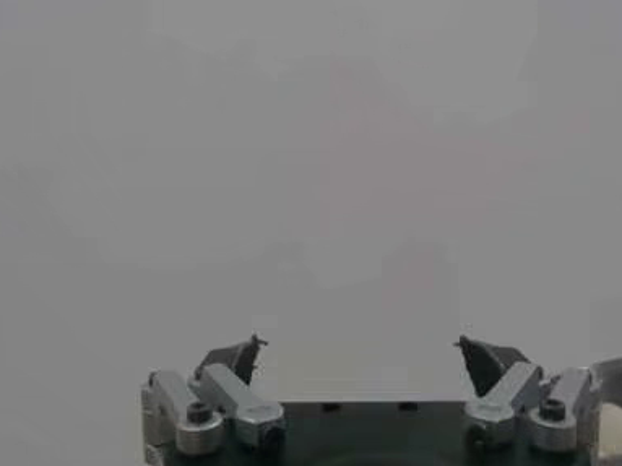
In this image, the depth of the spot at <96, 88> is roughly 23.6 inches.
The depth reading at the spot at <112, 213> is 23.9 inches.
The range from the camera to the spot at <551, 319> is 25.2 inches.
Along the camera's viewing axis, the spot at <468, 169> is 24.7 inches out.
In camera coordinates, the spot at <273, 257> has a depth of 24.5 inches.
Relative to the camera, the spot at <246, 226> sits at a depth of 24.3 inches.
